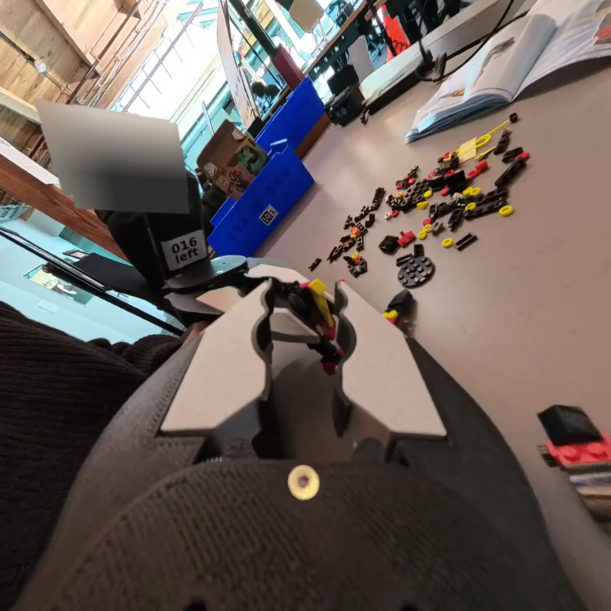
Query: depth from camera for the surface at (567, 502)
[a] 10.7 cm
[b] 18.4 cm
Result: [a]
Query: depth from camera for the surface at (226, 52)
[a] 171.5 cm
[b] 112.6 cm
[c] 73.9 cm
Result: [b]
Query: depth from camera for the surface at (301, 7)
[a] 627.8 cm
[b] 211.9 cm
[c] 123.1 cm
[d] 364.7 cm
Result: [b]
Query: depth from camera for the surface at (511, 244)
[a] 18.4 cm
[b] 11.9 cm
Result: [a]
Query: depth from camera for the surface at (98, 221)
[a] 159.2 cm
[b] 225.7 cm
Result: [a]
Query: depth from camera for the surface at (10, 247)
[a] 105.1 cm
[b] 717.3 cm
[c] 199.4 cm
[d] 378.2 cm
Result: [d]
